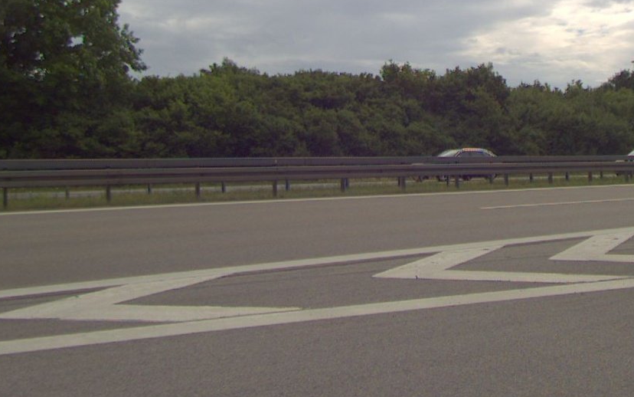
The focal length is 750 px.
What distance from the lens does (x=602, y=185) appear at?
2020 cm

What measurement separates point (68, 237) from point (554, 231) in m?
6.67

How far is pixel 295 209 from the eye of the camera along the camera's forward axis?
1392 centimetres

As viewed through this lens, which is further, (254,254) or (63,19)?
(63,19)

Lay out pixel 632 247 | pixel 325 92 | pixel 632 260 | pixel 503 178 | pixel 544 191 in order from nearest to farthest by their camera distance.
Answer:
pixel 632 260
pixel 632 247
pixel 544 191
pixel 503 178
pixel 325 92

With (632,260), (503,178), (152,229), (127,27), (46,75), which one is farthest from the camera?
(127,27)

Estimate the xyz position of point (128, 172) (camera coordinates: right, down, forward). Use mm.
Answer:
(-3987, -557, 16447)

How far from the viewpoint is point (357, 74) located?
157 ft

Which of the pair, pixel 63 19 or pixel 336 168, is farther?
pixel 63 19

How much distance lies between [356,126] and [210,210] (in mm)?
28249

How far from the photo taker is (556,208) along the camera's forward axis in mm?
13896

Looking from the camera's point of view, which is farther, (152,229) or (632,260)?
(152,229)

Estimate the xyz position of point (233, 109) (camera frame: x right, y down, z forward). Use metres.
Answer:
(-4.12, -4.29, 38.10)

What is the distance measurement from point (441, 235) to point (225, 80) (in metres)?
32.1

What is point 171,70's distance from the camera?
40786 millimetres

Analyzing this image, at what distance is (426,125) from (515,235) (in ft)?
113

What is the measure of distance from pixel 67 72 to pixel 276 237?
31.3 m

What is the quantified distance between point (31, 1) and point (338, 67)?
21.8 metres

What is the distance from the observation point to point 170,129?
120 ft

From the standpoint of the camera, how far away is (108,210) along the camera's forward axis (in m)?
13.7

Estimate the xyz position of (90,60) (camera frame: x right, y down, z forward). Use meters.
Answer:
(-10.26, -6.07, 34.87)

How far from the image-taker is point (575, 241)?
9808mm

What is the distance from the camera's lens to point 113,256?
8.68 m
